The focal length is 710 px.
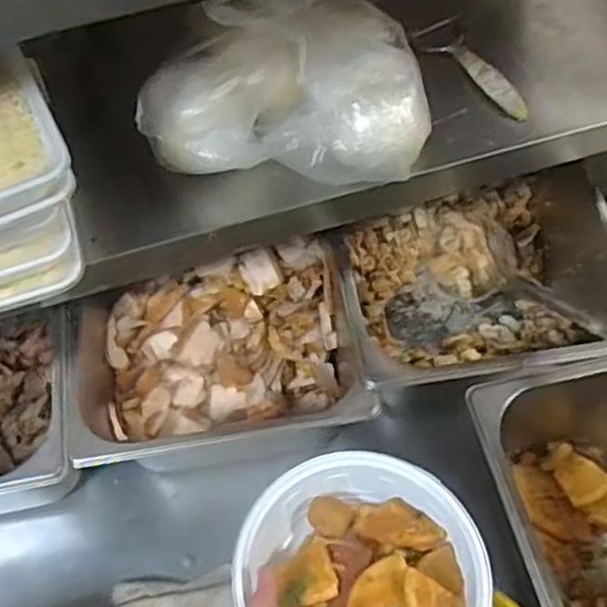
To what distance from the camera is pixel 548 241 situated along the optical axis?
2.609 feet

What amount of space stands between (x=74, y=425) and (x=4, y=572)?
7.94 inches

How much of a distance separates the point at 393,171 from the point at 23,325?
46.4cm

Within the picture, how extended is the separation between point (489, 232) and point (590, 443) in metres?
0.241

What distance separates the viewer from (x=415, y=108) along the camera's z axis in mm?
549

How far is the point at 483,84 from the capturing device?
640 mm

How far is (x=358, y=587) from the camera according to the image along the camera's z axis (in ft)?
1.633

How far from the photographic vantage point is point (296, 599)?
507mm

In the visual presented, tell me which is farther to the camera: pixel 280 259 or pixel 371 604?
pixel 280 259

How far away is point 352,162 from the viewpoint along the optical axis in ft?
1.837

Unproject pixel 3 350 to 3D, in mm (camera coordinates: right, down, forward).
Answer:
(-339, 53, 796)

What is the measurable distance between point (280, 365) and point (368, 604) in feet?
0.950

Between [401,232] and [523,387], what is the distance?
0.875 feet

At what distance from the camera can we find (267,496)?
52.4 cm

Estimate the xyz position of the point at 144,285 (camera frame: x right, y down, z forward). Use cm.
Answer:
(-17.0, -1.9, 75.6)

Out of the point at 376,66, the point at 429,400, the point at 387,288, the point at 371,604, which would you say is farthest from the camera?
the point at 387,288

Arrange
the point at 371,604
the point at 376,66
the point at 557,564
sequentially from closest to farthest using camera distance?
the point at 371,604 → the point at 376,66 → the point at 557,564

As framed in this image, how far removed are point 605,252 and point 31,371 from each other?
24.20 inches

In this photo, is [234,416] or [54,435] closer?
[54,435]

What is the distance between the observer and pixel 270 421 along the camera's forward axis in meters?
0.675

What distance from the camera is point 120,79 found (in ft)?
2.106

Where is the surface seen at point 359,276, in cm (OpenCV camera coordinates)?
(6.3, -3.1, 80.7)

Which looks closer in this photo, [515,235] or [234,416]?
[234,416]
